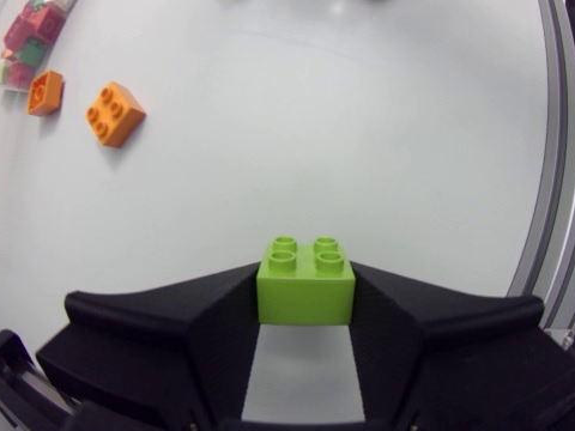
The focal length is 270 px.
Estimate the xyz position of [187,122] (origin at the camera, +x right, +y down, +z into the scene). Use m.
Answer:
(-0.062, -0.056, 0.151)

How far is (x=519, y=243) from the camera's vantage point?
141mm

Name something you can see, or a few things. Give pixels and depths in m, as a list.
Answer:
- four-stud brick [306,281]: 0.091 m
- white tabletop [387,143]: 0.143 m

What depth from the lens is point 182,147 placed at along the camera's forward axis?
153 mm

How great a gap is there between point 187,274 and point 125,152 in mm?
91

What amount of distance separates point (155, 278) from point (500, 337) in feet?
0.598

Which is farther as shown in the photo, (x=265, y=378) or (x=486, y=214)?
(x=265, y=378)

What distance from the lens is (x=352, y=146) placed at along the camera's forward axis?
14.5cm

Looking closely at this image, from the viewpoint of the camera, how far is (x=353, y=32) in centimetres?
13.7

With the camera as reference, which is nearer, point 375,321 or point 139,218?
point 375,321

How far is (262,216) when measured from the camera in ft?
0.502

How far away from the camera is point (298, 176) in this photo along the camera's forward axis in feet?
0.489

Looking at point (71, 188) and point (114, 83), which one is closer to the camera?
point (114, 83)

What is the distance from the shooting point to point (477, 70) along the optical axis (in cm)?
13.1

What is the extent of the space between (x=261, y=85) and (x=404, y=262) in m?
0.135

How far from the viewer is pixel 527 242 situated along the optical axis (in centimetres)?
13.8

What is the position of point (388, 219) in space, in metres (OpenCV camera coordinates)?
(0.058, 0.003, 0.147)

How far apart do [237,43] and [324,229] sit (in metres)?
0.126
